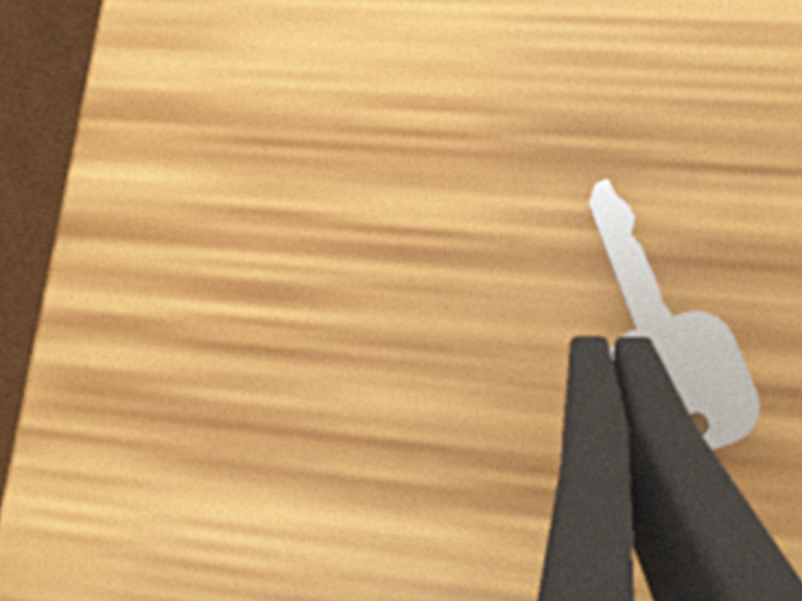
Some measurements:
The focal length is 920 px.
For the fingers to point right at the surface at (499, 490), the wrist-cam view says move down.
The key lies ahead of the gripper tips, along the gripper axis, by 1.4 in.
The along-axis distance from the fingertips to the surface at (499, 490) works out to 1.0 in.
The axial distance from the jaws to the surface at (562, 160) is 2.4 in.
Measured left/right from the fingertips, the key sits 0.8 in to the right.
